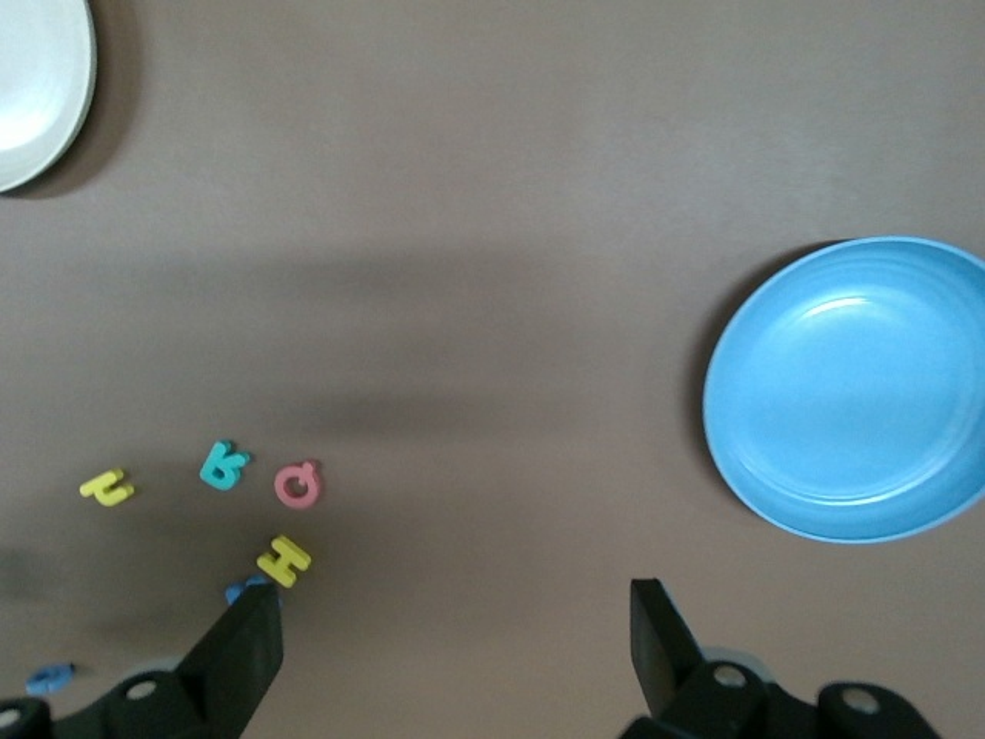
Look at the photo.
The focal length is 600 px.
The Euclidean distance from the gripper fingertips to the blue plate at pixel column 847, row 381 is 0.331 m.
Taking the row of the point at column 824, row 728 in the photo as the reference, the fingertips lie above it.
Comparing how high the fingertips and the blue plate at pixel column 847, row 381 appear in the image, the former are lower.
